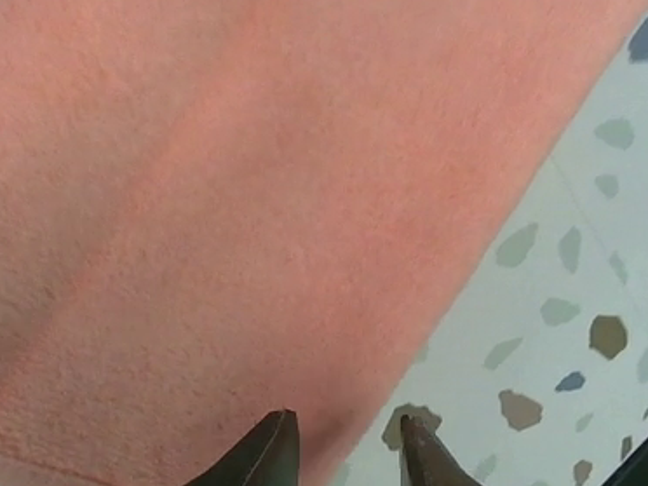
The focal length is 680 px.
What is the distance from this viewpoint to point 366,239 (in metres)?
0.167

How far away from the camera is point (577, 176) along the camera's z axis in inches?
8.18

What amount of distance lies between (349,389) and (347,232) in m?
0.042

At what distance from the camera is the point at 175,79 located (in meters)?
0.144

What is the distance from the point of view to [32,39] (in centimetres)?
13.4

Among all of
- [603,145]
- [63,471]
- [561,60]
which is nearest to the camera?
[63,471]

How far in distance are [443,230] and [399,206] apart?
0.55 inches

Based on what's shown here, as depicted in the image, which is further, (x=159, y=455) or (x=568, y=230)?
(x=568, y=230)

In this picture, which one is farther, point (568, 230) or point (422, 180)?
point (568, 230)

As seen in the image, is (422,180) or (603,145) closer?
(422,180)

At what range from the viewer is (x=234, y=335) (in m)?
0.161

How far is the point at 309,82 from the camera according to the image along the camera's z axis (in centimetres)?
15.5

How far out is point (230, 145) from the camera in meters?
0.152

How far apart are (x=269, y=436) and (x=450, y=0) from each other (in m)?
0.106

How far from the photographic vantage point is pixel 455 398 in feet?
0.682

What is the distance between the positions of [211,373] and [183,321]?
0.048 ft

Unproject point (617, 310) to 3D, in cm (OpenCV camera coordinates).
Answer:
(10.0, 2.3, 22.3)

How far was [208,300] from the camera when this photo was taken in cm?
15.7

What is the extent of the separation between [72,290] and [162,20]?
2.24 inches

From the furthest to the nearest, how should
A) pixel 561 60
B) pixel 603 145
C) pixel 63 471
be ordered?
pixel 603 145 → pixel 561 60 → pixel 63 471

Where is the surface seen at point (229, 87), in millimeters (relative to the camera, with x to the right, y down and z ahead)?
(-20, -32, 149)

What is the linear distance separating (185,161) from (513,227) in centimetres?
10.3

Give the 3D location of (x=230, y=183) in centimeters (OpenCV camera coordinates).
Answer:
(-2.0, -1.3, 15.3)
